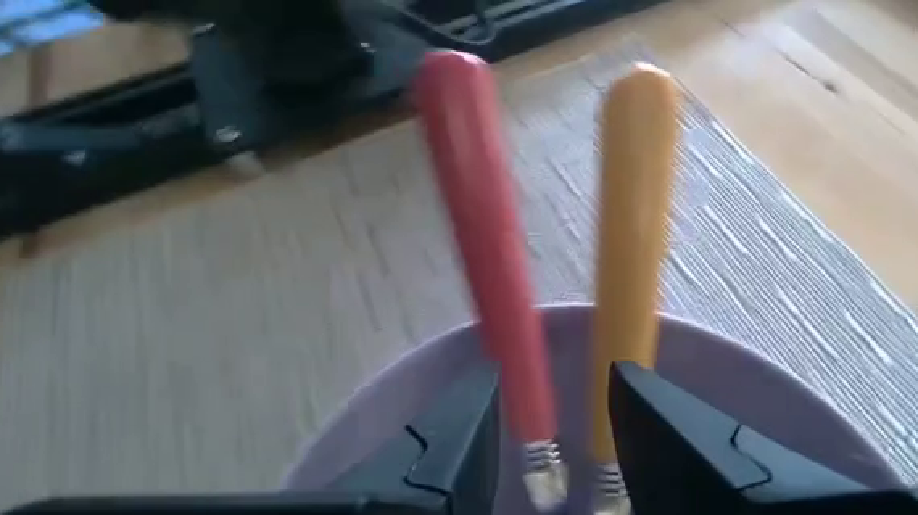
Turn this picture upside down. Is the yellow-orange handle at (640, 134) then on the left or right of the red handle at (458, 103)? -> Left.
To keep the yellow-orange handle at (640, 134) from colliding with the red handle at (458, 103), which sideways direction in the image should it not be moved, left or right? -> Left.
